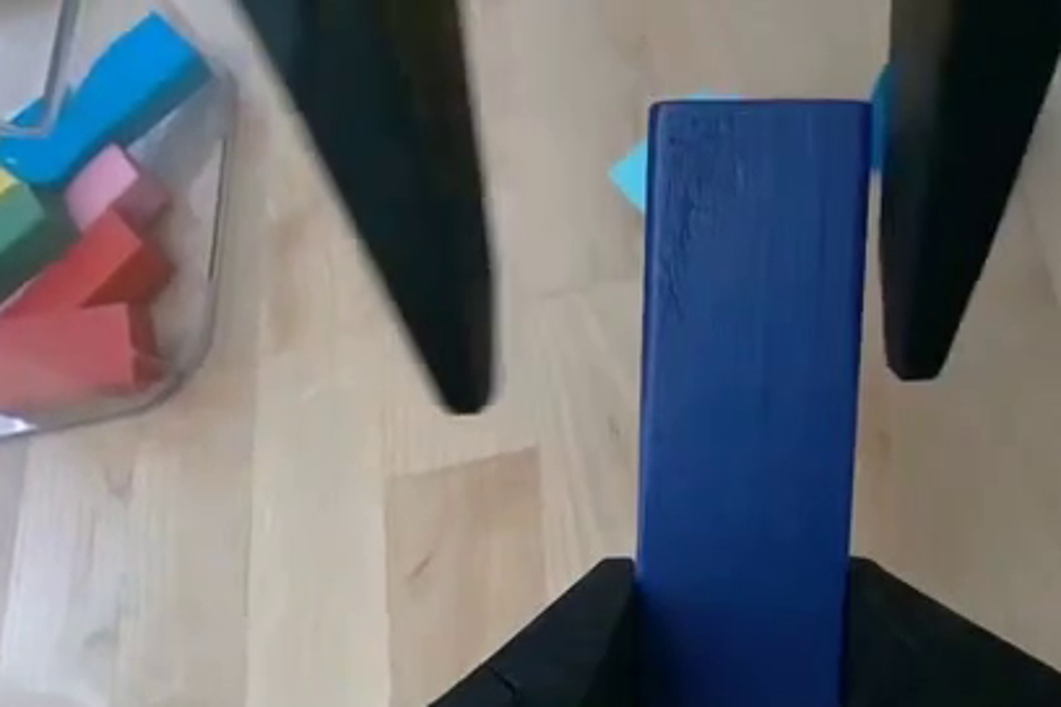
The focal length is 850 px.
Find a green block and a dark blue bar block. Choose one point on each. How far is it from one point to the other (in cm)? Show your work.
Green block: pixel (3, 248), depth ≈ 27.6 cm
Dark blue bar block: pixel (760, 162), depth ≈ 9.0 cm
Offset in the image plane ≈ 23.0 cm
Depth offset = 27.6 − 9.0 = 18.6 cm
Total distance = √(offset in the image plane² + depth offset²) = √(23.0² + 18.6²) = 29.6 cm
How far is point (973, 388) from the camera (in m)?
0.205
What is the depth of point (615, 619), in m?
0.088
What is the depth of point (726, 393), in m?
0.092
